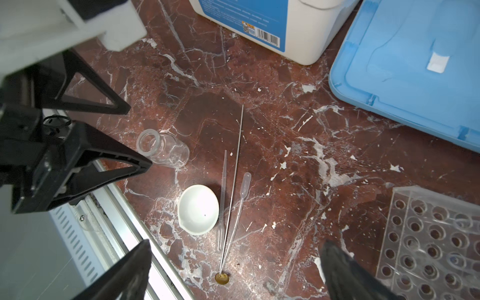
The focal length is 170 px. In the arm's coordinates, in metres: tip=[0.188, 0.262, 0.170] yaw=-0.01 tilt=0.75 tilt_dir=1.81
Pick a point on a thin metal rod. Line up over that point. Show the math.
Thin metal rod: pixel (242, 105)
Going straight down, the gripper lands at: (257, 217)
Error right in the image ≈ -0.018 m
Error up in the image ≈ 0.170 m
Image right, in the arm's axes = (cos(yaw), sin(yaw)) = (cos(-0.01), sin(-0.01)) = (1.000, -0.010)
Image up, in the arm's axes = (-sin(yaw), cos(yaw)) = (0.010, 1.000)
Move = error right * image right + error up * image up = -0.018 * (1.000, -0.010) + 0.170 * (0.010, 1.000) = (-0.016, 0.170) m
Target = tip + move = (0.188, 0.262) + (-0.016, 0.170) = (0.172, 0.432) m
Distance to move = sqrt((-0.016)^2 + 0.170^2) = 0.171 m
Lined up before moving (within 0.02 m)? 0.171 >= 0.02, so no
